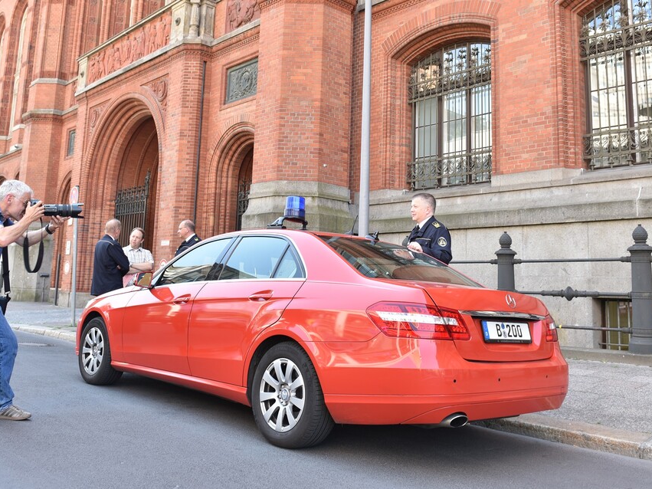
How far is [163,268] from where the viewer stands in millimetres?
5459

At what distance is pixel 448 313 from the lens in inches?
134

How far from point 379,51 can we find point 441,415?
404 inches

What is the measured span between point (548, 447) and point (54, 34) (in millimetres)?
23823

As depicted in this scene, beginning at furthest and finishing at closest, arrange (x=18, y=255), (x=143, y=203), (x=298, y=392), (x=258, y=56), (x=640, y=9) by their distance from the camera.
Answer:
(x=18, y=255) → (x=143, y=203) → (x=258, y=56) → (x=640, y=9) → (x=298, y=392)

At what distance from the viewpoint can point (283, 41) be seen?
1191 cm

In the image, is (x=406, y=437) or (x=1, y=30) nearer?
(x=406, y=437)

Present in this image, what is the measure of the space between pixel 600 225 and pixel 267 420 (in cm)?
668

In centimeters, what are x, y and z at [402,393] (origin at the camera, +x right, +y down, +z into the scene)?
(44, 86, 329)

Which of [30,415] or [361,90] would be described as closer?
[30,415]

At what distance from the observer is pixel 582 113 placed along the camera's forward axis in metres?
9.60

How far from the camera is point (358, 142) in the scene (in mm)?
12365

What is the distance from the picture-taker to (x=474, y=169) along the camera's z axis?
10752 millimetres

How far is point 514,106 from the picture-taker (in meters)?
9.88

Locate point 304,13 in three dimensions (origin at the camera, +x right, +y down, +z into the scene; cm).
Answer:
(-45, -487, 1203)

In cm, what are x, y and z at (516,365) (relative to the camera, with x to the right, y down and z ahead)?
(118, 75, 357)

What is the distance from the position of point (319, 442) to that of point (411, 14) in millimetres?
10067

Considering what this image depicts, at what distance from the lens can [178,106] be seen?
14830mm

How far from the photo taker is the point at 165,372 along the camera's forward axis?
4924mm

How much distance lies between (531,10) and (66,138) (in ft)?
59.2

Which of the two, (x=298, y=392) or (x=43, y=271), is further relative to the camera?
(x=43, y=271)

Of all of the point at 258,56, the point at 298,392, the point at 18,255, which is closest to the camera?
the point at 298,392

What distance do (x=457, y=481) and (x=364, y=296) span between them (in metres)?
1.20
